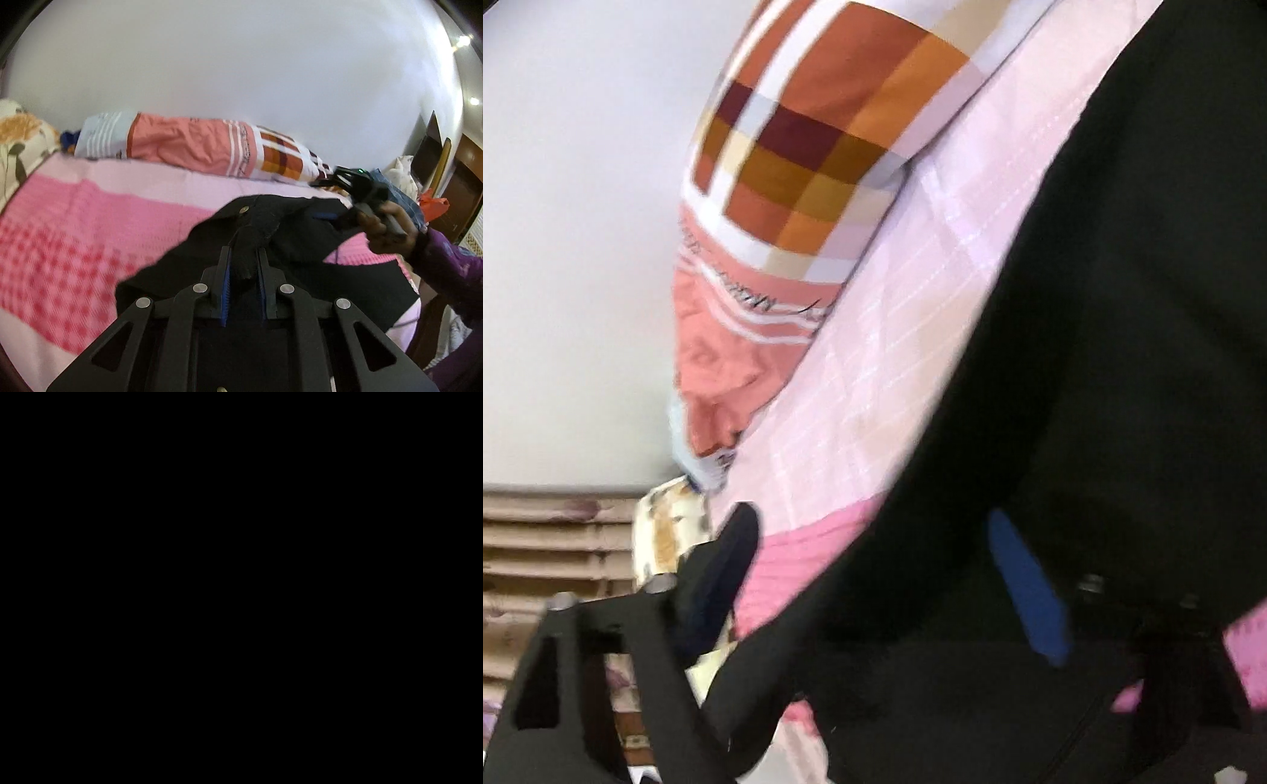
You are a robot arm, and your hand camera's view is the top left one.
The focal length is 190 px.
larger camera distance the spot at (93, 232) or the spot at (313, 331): The spot at (93, 232)
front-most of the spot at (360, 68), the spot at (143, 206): The spot at (143, 206)
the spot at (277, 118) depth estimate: 59.5 centimetres
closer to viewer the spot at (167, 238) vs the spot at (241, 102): The spot at (167, 238)
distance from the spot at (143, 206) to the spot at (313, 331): 31.0 centimetres
